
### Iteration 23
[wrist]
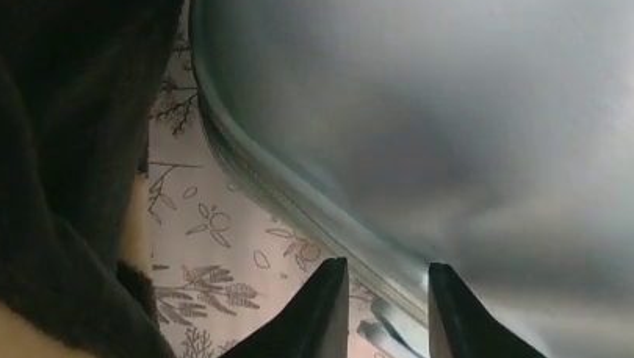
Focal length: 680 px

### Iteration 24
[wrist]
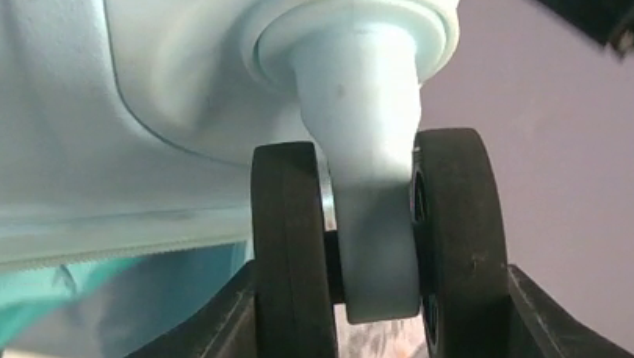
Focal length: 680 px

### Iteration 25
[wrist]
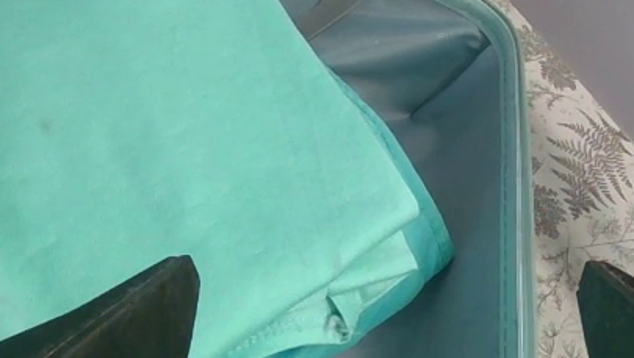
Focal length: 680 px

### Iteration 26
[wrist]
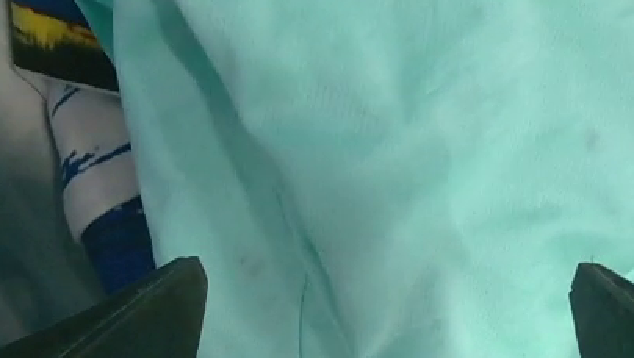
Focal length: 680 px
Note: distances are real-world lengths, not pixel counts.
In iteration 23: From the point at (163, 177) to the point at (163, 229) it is 0.022m.
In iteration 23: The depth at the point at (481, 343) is 0.094m.
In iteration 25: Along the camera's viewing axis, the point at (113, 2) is 0.323m out.
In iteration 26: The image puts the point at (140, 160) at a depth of 0.175m.
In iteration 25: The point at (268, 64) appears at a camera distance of 0.351m.
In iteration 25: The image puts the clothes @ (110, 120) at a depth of 0.298m.
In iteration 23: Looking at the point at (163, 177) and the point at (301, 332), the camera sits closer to the point at (301, 332).
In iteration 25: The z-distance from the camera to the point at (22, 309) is 0.257m.
